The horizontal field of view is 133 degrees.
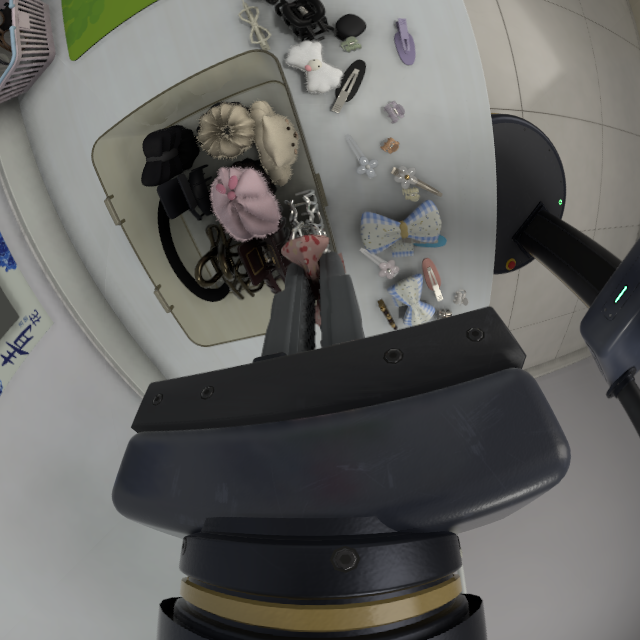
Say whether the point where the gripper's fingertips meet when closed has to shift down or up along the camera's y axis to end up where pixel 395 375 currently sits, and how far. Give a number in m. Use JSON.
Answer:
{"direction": "down", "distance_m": 0.039}

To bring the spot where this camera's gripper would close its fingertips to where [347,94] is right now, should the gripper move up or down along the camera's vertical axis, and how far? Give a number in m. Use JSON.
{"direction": "up", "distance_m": 0.172}

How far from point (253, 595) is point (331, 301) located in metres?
0.097

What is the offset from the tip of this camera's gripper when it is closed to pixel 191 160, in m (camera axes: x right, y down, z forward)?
(-0.118, -0.121, 0.053)

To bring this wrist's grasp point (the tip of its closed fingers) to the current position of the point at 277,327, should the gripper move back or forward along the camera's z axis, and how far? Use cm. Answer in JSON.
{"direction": "back", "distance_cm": 4.8}

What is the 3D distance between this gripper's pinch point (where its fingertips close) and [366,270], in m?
0.165

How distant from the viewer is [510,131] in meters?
0.548

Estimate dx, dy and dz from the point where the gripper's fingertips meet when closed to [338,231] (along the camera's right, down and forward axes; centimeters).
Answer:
(2.1, -6.5, 12.4)

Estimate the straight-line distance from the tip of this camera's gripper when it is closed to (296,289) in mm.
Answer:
33

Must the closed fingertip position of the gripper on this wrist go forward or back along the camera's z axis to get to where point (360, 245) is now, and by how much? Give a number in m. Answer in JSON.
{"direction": "forward", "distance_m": 0.133}

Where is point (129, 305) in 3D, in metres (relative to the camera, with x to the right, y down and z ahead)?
(-0.276, -0.021, 0.331)

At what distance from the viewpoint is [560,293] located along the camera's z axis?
1205mm

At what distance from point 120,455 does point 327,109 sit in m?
0.499

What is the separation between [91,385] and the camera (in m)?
0.280

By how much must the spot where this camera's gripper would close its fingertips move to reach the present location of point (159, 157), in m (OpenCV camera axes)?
(-0.127, -0.103, 0.014)

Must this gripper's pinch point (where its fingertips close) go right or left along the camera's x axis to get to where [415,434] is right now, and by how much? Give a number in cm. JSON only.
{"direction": "right", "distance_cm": 1.9}

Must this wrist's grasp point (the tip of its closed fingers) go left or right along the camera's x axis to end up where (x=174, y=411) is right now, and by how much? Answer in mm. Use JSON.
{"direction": "left", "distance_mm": 40}

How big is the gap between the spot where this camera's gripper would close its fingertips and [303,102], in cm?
17.5

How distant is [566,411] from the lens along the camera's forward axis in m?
1.257

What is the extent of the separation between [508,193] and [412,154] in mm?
731
